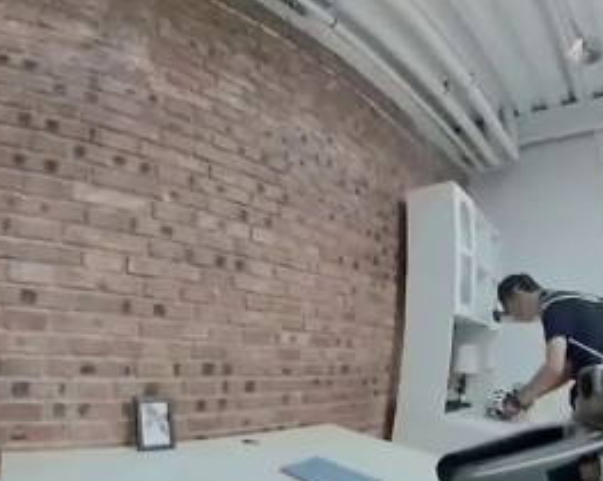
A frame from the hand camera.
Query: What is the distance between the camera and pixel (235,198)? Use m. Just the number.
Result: 1.150
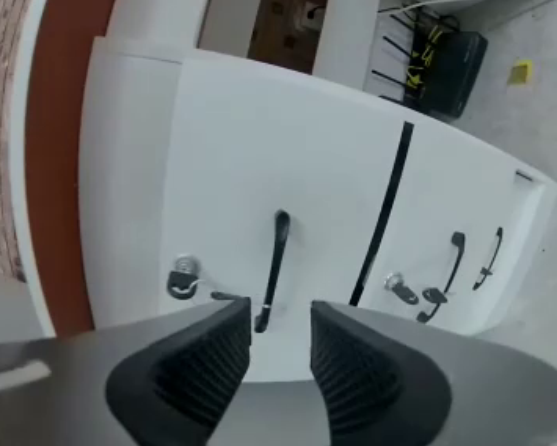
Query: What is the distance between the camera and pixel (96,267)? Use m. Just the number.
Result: 0.174
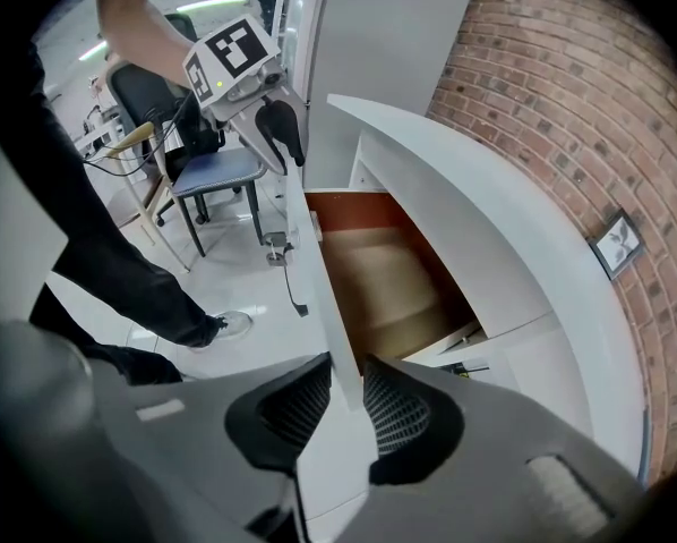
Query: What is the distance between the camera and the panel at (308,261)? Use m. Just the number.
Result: 0.135
